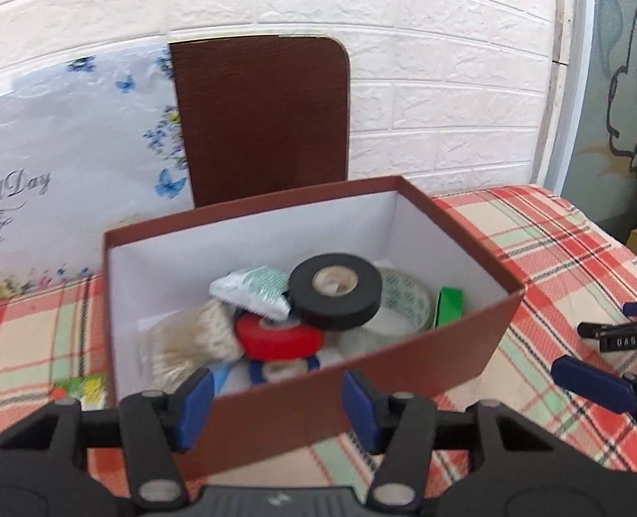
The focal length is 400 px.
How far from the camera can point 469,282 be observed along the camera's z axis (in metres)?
0.316

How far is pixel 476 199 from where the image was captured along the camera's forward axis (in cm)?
58.2

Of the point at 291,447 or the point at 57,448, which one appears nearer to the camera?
the point at 57,448

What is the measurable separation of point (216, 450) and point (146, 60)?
361mm

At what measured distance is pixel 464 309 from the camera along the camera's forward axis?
32.1cm

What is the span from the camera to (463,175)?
0.660 metres

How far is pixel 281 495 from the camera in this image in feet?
0.188

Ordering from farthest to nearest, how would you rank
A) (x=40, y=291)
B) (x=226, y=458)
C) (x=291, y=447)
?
1. (x=40, y=291)
2. (x=291, y=447)
3. (x=226, y=458)

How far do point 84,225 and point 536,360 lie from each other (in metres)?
0.498

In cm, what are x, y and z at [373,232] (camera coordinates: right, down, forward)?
(5.7, -2.7, 41.0)

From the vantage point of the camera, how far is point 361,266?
13.14 inches

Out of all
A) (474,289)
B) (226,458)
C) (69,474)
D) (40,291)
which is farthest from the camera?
(40,291)

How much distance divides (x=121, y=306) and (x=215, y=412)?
0.147 meters

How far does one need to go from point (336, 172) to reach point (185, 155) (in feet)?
0.644

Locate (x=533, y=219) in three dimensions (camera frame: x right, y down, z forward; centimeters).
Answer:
(33.3, -6.5, 54.8)

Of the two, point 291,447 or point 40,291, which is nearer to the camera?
point 291,447

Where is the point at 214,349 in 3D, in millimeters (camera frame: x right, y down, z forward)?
(-78, 68, 287)

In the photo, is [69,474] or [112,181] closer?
[69,474]

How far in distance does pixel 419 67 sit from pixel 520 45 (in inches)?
9.77

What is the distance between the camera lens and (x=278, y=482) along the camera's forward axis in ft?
0.786

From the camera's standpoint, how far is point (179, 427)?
8.6 centimetres

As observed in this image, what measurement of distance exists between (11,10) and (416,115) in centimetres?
54.0

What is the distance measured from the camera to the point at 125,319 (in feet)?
0.951
